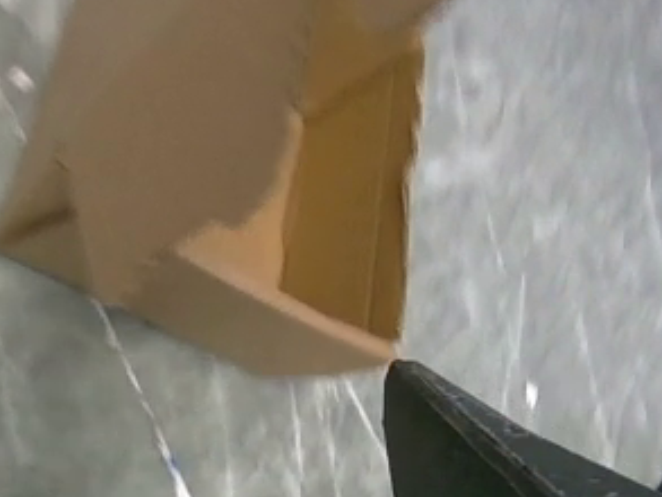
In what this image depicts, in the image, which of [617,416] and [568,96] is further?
[568,96]

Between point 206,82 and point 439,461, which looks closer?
point 439,461

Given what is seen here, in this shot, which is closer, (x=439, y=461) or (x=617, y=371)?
(x=439, y=461)

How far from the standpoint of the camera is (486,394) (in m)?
0.366

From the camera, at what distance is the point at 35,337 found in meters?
0.240

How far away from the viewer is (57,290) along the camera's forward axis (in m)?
0.249

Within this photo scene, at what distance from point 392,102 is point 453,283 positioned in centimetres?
10.1

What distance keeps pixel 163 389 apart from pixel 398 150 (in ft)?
0.346

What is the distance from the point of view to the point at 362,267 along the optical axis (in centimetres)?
28.0

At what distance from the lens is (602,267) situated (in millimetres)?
452

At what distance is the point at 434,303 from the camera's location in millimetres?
360

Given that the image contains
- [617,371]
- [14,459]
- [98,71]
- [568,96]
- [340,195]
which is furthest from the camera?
[568,96]

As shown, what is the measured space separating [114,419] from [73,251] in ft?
0.180

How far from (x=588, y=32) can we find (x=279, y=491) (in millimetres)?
338

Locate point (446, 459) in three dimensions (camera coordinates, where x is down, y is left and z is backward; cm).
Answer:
(2.7, -1.4, -11.5)

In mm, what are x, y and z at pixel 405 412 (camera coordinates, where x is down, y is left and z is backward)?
(25, -11, -137)

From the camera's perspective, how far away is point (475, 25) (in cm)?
43.8

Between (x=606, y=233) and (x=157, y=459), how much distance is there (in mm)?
286

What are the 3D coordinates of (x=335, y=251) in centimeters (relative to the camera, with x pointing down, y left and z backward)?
(0.1, -0.1, -29.1)

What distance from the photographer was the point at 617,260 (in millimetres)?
464

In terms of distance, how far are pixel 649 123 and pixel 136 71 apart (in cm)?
42.1

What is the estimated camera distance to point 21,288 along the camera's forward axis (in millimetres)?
241

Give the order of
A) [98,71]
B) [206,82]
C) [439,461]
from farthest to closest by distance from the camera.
1. [98,71]
2. [206,82]
3. [439,461]
